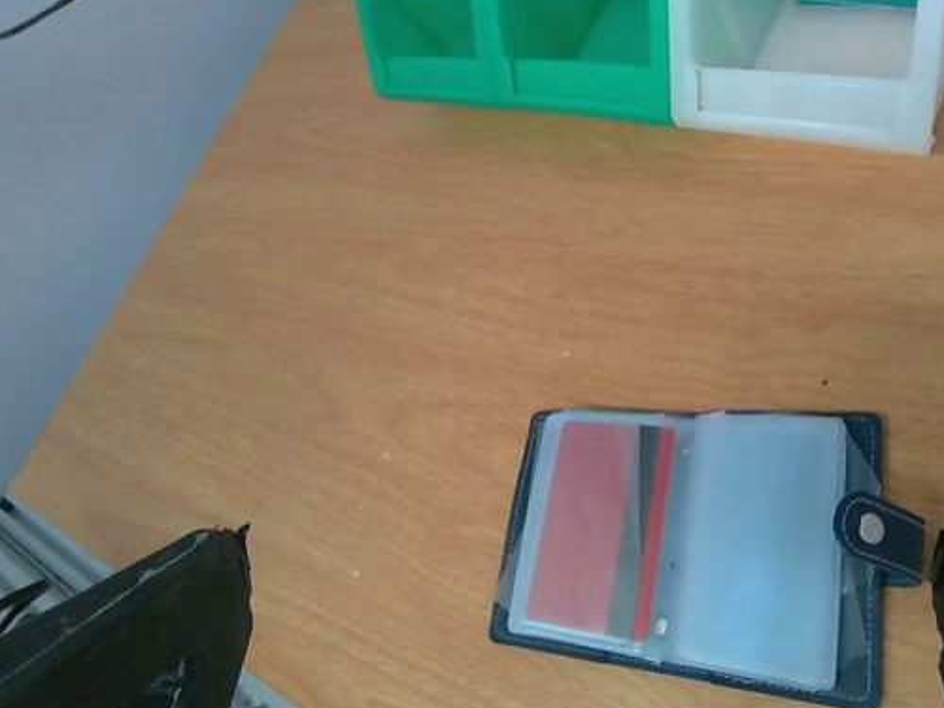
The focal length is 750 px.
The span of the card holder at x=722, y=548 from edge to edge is 10.1 cm.
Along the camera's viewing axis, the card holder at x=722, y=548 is 28.0 cm out.
